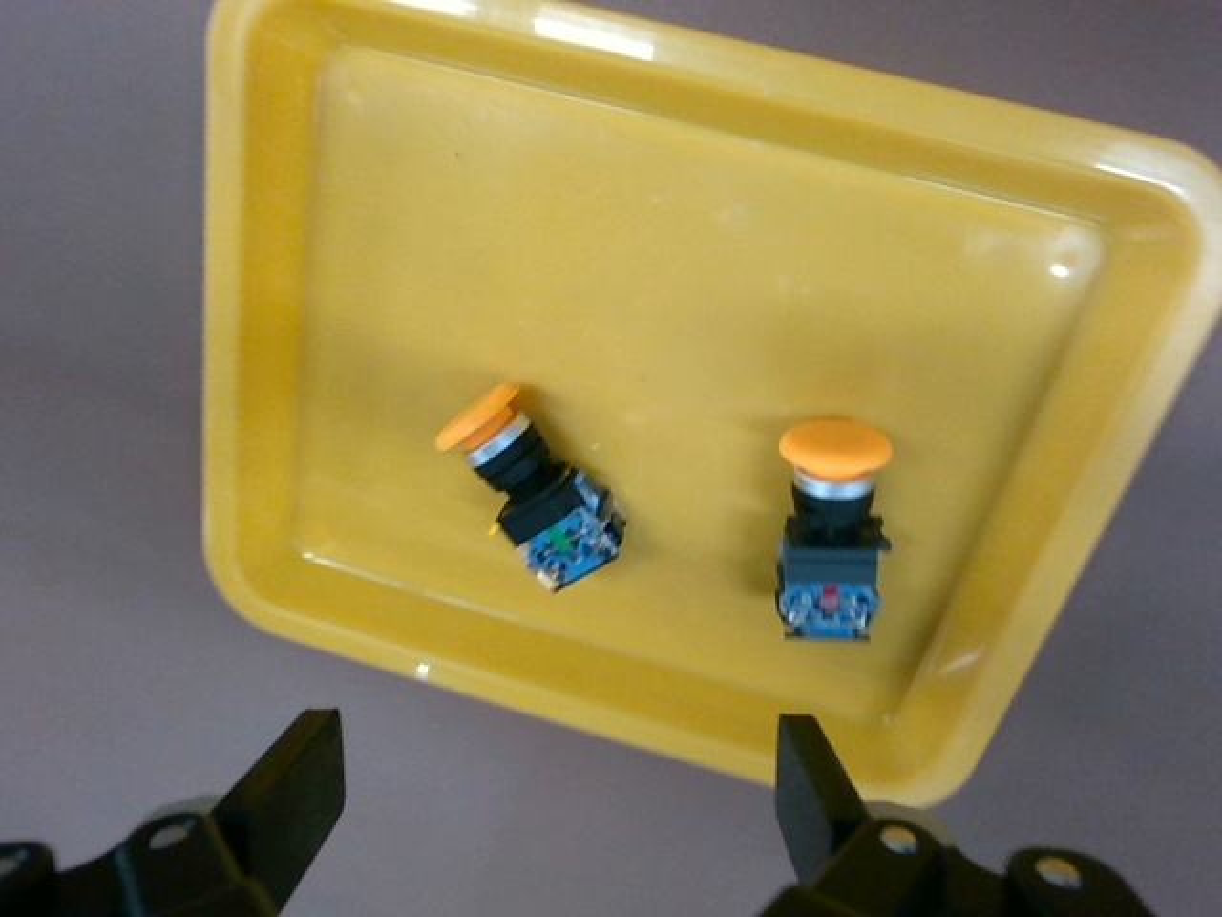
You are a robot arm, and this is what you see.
Is the yellow button near (833,449) narrow enough to fit between gripper fingers that open to 8.4 centimetres? -> yes
The yellow tray near (711,239) stays where it is. Does the yellow button near (833,449) need to move up or down in the image to get there? -> up
If the camera stays put, does the yellow button near (833,449) need to go right or left to end up horizontally centred? -> left
